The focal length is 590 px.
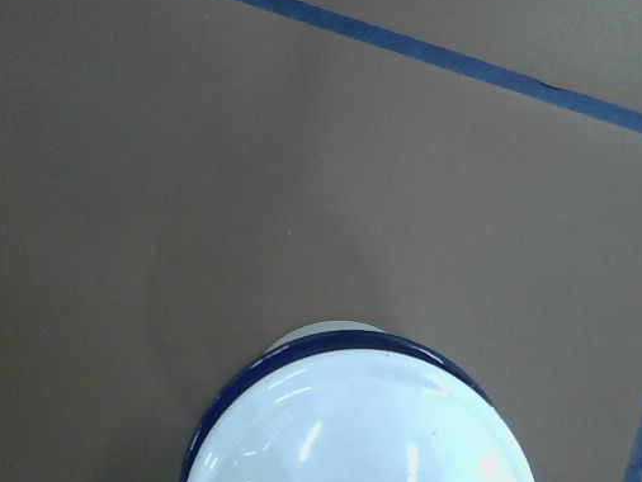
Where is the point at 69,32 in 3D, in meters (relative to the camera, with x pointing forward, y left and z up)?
(0.292, 0.126, 0.104)

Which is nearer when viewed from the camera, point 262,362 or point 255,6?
point 262,362

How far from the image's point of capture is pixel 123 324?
288mm

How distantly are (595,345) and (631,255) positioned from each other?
0.05 meters

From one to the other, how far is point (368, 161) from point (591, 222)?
4.53 inches

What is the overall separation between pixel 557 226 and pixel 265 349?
15.7cm

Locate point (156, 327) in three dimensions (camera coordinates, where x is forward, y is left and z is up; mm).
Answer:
(289, 80, -42)

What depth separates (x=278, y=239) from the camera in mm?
290

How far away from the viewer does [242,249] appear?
0.952 ft

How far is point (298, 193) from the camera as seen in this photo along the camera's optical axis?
0.29m

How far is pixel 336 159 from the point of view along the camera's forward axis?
29.2cm

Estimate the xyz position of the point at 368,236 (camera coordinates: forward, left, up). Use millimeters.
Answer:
(291, -24, 2)

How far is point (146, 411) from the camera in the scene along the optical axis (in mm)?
287

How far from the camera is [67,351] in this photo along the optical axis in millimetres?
287

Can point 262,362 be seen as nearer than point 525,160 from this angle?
Yes

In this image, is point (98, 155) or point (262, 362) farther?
point (98, 155)

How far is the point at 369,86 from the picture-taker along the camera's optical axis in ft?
0.96

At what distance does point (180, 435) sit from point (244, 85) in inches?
6.86

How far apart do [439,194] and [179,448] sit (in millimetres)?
177

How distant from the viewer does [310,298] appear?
0.29 metres

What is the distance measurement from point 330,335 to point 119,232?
0.15 m
